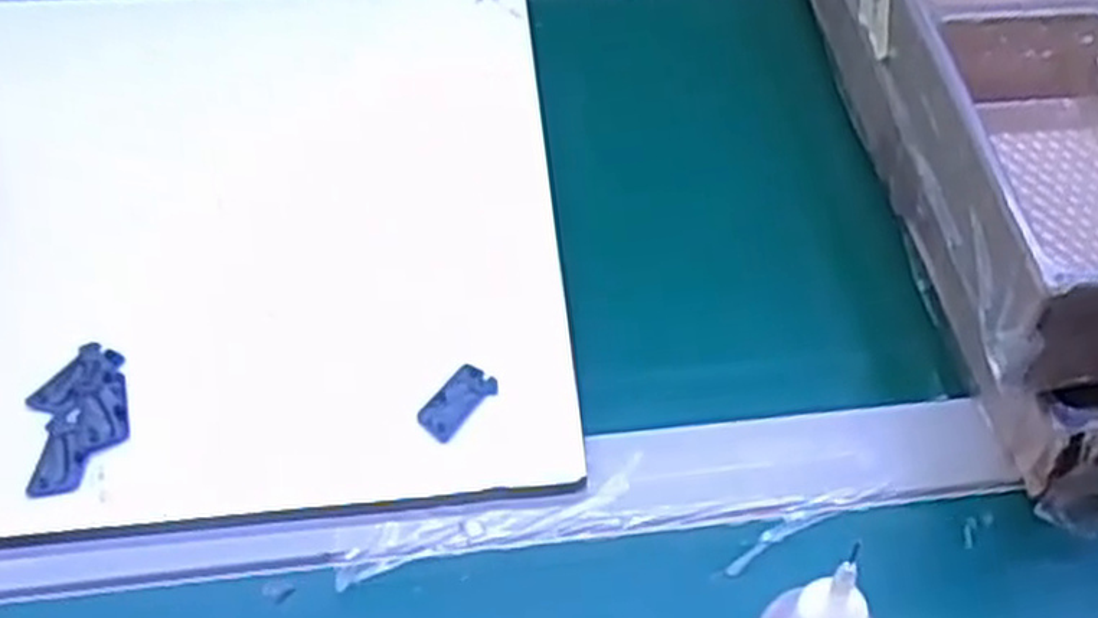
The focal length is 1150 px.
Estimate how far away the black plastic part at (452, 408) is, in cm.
45.1
